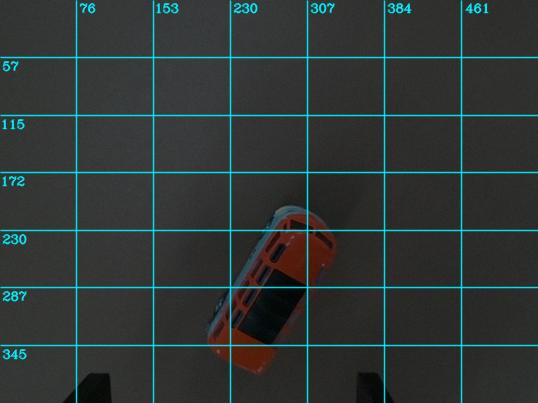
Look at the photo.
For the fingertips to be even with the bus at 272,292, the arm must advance 0.12 meters.
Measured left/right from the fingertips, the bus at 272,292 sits 0.02 meters to the right.
